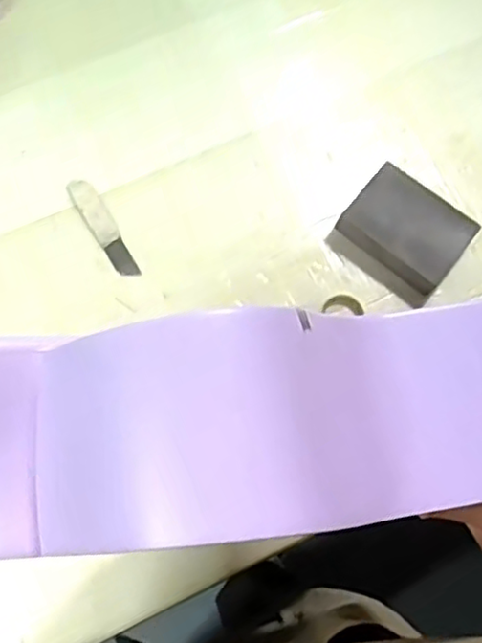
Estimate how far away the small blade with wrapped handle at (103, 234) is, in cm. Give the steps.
Edge pixels: (74, 180), (133, 276)
True size ≈ 9.6 cm
Size in the image = √((133 - 74)² + (276 - 180)²) = 113 px
Focal length ≈ 670 px
Distance from the camera = focal length · true size / size in the image = 670 · 9.6 / 113 = 56.9 cm
